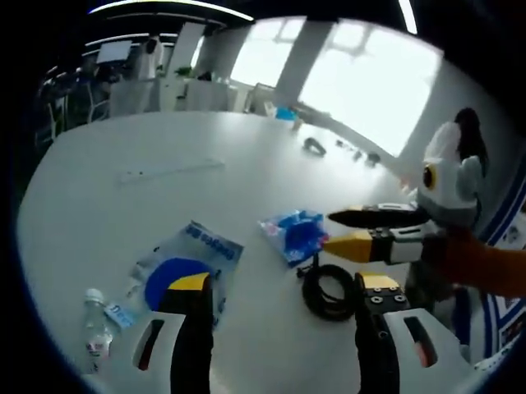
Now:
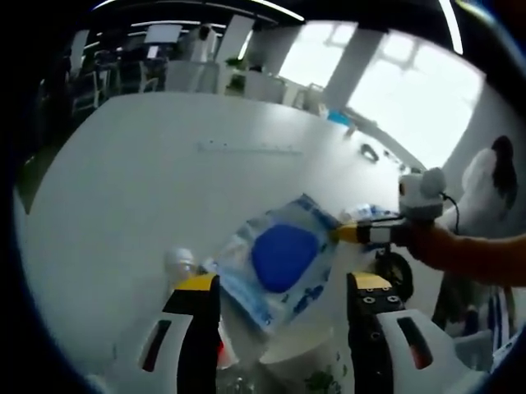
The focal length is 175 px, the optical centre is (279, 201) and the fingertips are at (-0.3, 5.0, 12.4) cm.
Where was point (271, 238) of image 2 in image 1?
[162, 274]
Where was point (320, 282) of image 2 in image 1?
[215, 314]
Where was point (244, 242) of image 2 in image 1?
[138, 283]
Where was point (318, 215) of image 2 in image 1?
[208, 241]
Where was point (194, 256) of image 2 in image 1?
[103, 296]
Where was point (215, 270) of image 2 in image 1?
[116, 313]
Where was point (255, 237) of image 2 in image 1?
[147, 276]
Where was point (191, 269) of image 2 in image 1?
[100, 307]
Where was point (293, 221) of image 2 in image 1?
[183, 252]
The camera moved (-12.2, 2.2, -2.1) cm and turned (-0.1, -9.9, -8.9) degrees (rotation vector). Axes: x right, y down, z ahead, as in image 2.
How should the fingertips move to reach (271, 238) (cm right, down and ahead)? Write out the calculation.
Same point in image 1: (162, 274)
Lens distortion: too large to triangulate
Depth ~ 23.4 cm
Right of the camera = (x - centre x) * depth / focal length = (271 - 279) * 23.4 / 175 = -1.1 cm
Down from the camera = (y - centre y) * depth / focal length = (238 - 201) * 23.4 / 175 = 4.9 cm
Offset = (right, down, depth) - fingertips = (-1.1, 4.9, 23.4) - (-0.3, 5.0, 12.4) = (-0.8, -0.1, 11.0) cm
If I closed now, would that point be between the fingertips? no
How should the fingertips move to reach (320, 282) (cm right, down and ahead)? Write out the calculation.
Same point in image 1: (215, 314)
Lens distortion: too large to triangulate
Depth ~ 21.2 cm
Right of the camera ~ 5.6 cm
Down from the camera ~ 10.8 cm
Offset = (right, down, depth) - fingertips = (5.6, 10.8, 21.2) - (-0.3, 5.0, 12.4) = (5.9, 5.8, 8.8) cm
If I closed now, would that point be between the fingertips? no
